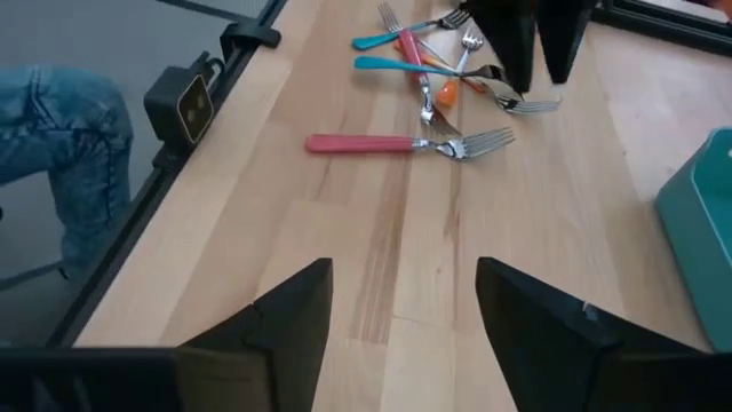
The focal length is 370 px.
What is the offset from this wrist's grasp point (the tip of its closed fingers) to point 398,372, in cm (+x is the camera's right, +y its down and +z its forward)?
(0.8, 8.8, 12.8)

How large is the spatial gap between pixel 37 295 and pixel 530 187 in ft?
3.84

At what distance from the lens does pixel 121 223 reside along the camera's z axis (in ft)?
0.87

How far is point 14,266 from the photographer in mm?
955

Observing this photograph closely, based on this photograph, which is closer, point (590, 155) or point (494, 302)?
point (494, 302)

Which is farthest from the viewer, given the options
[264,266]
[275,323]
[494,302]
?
[264,266]

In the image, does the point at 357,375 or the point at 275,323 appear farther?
the point at 357,375

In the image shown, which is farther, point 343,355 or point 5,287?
point 5,287

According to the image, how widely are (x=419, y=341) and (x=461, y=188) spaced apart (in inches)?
5.75

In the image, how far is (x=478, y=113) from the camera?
401 mm

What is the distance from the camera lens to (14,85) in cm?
54.0

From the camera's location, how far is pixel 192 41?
68.39 inches

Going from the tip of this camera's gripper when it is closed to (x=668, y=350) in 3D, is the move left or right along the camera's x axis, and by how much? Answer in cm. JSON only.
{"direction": "right", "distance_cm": 3.6}

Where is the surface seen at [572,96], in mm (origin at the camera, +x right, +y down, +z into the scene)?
(247, -134, 449)

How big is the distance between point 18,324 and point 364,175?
1056mm

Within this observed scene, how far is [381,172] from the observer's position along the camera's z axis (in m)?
0.33

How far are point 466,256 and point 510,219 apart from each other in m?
0.06

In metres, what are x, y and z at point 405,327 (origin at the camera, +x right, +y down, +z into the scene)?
(0.025, 0.083, 0.255)

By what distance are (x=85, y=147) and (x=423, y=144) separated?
58.7 cm

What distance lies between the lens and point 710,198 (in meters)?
0.37

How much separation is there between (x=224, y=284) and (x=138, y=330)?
5.5 centimetres

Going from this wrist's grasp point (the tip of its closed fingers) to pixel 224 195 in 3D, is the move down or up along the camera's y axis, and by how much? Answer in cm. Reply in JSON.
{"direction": "up", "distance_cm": 2.7}

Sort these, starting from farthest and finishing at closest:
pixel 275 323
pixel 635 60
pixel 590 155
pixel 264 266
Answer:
pixel 635 60 > pixel 590 155 > pixel 264 266 > pixel 275 323

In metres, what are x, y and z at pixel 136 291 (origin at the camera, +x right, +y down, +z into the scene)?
(-0.152, 0.055, 0.239)

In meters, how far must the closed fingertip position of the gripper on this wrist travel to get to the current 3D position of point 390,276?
0.17

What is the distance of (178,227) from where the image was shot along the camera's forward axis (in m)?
0.27

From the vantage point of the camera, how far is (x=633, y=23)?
57.3cm
